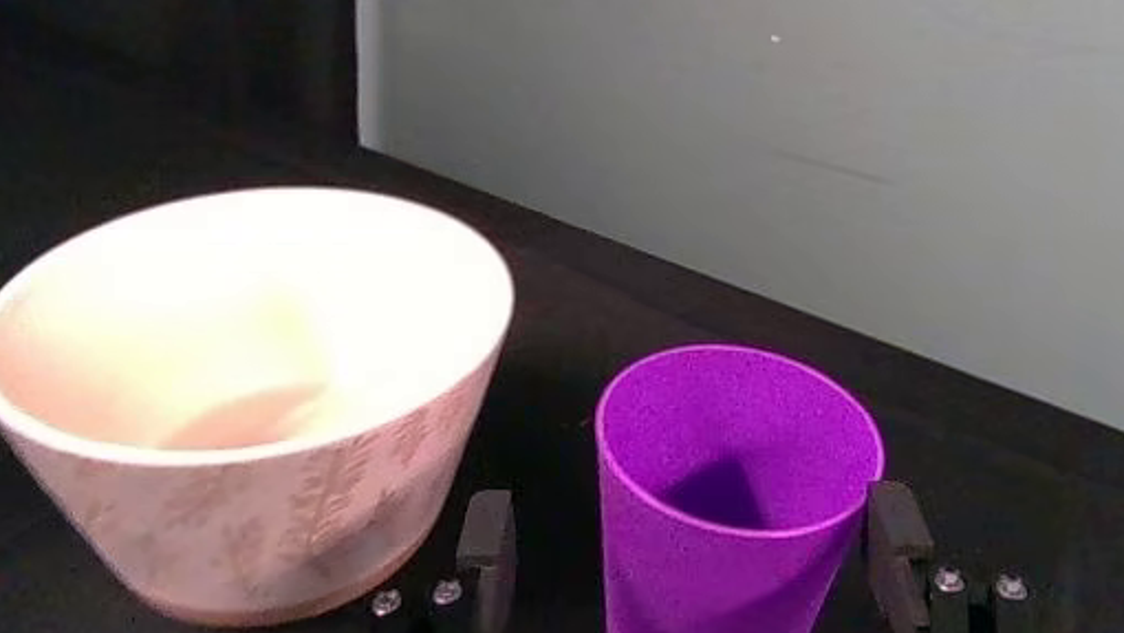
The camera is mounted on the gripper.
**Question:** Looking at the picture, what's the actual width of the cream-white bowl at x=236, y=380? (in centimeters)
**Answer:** 13.0 cm

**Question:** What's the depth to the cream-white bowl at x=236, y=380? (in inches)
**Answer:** 11.4 in

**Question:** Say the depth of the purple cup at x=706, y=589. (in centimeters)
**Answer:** 16.2 cm

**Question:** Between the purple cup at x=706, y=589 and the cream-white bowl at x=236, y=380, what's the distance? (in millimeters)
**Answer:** 193 mm

